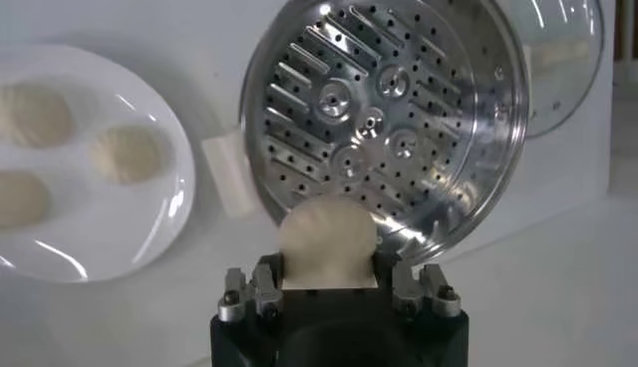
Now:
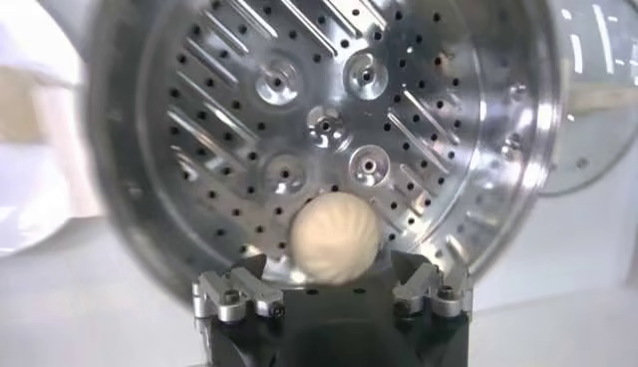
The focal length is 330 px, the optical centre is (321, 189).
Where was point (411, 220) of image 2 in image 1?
[438, 176]
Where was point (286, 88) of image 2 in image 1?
[339, 103]
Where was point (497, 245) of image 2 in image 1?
[503, 180]
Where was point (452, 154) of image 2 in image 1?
[458, 123]
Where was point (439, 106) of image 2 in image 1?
[444, 92]
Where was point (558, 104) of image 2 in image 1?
[525, 78]
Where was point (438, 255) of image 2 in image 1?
[459, 197]
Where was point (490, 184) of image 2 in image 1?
[490, 140]
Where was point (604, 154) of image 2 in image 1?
[573, 94]
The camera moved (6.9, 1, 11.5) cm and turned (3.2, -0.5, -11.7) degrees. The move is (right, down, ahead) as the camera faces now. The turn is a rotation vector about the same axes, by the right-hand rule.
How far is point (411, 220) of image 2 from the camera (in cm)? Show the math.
In image 1: (438, 176)
Lens distortion: small
Corrected for the turn = (438, 176) rotated by (-3.2, 0.5, 11.7) degrees = (440, 219)
Disparity in x = 440 − 411 = 29 px
Pixels from centre = 440 − 321 = 119 px
Depth = (focal length × move right − pixels from centre × move ahead) / disparity = (330 × 6.9 − 119 × 11.5) / 29 = (2277 − 1368.5) / 29 = 908.5 / 29 = 31.3 cm
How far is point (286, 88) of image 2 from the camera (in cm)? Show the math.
In image 1: (339, 103)
Lens distortion: small
Corrected for the turn = (339, 103) rotated by (-3.2, 0.5, 11.7) degrees = (357, 128)
Disparity in x = 357 − 286 = 71 px
Pixels from centre = 357 − 321 = 36 px
Depth = (focal length × move right − pixels from centre × move ahead) / disparity = (330 × 6.9 − 36 × 11.5) / 71 = (2277 − 414) / 71 = 1863 / 71 = 26.2 cm
